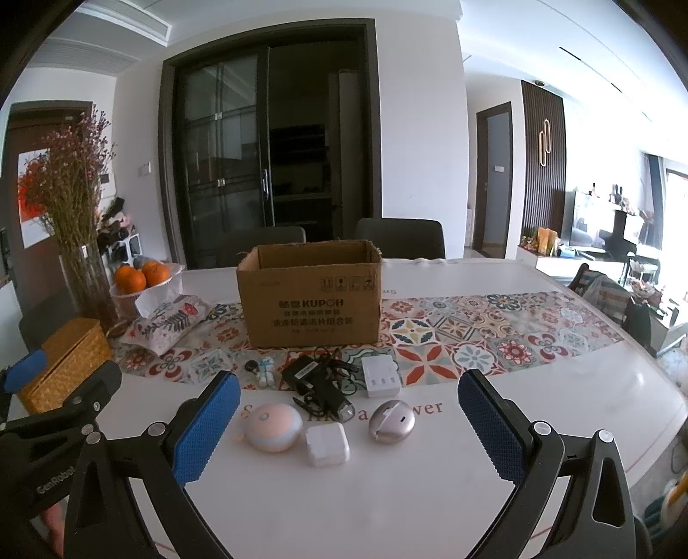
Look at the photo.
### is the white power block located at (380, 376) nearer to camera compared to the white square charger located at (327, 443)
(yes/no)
No

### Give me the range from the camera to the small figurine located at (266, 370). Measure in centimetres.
About 38.0 cm

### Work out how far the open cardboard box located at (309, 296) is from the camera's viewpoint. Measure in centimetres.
About 41.5 cm

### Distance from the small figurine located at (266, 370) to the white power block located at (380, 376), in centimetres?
About 17.2 cm

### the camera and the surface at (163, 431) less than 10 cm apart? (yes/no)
Yes

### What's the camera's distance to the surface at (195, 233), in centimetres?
About 175.3 cm

